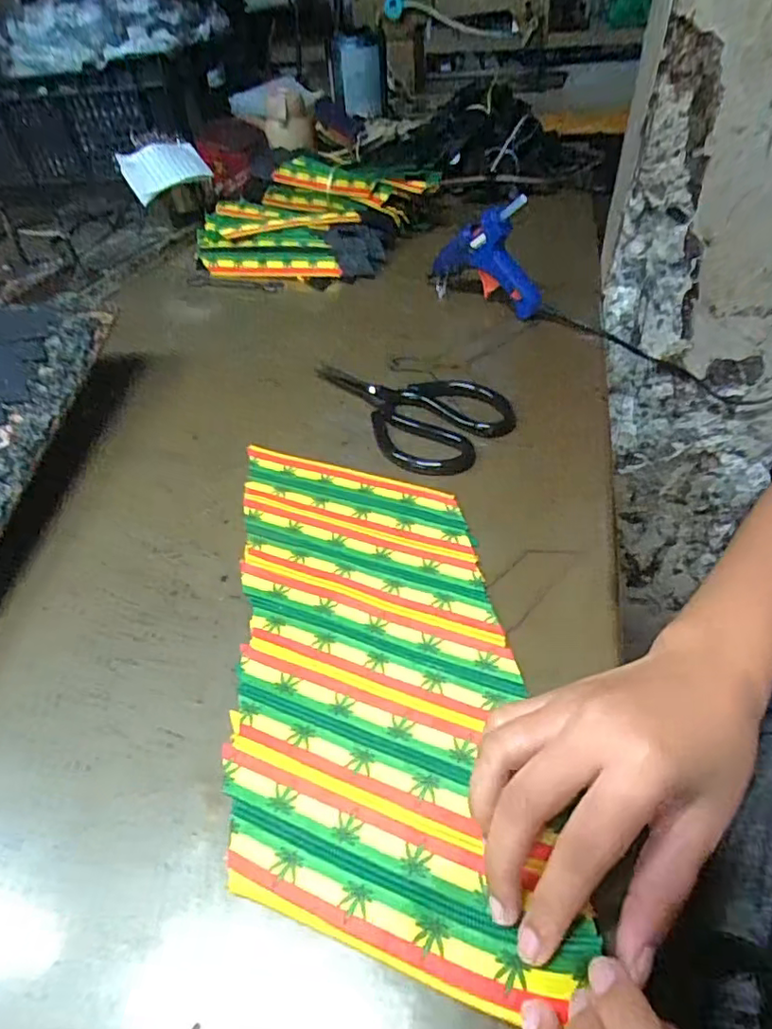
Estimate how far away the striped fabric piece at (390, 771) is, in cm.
32.9
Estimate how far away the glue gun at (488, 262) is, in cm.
58.4
